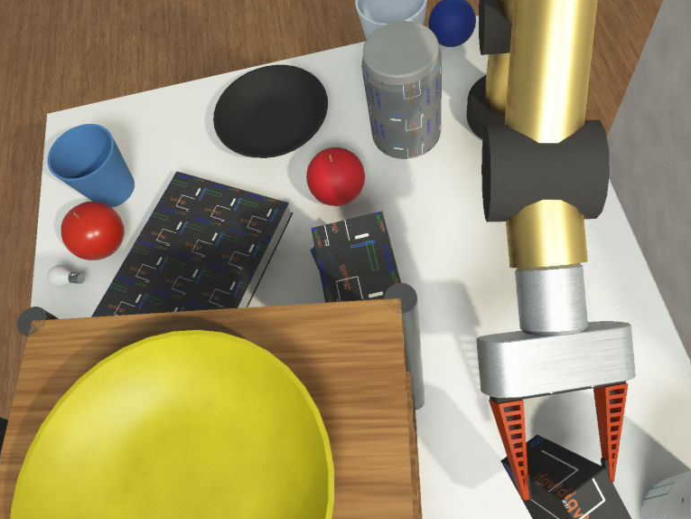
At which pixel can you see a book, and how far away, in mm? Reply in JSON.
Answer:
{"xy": [198, 250], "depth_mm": 706}

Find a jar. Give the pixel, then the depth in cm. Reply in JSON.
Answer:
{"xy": [403, 89], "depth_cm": 63.6}

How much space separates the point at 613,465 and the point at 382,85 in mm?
424

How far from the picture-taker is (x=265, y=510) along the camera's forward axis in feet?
1.063

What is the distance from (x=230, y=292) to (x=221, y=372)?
33.2 cm

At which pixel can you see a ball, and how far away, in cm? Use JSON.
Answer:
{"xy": [452, 21], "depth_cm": 77.2}

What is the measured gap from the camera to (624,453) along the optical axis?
0.572 metres

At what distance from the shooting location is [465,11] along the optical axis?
2.536ft

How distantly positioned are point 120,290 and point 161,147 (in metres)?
0.223

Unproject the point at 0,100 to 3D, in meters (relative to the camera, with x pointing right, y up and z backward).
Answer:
(-1.131, 0.520, -1.957)

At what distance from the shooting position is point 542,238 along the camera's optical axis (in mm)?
424

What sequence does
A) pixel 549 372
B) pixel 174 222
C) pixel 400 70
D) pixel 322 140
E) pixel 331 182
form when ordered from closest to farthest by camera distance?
pixel 549 372, pixel 400 70, pixel 331 182, pixel 174 222, pixel 322 140

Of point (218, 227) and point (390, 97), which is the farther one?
point (218, 227)

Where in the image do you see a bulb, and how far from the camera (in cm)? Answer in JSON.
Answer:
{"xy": [63, 277], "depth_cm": 72.0}

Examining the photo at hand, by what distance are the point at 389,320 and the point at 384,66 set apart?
1.174 ft

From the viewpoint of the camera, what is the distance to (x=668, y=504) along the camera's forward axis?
1.573ft

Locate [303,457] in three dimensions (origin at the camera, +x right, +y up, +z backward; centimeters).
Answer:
(-2.2, -10.7, -32.1)

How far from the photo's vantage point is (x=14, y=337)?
61.55 inches

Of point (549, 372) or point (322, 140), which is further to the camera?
point (322, 140)

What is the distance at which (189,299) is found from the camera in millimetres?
680

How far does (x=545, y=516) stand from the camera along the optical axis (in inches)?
17.89
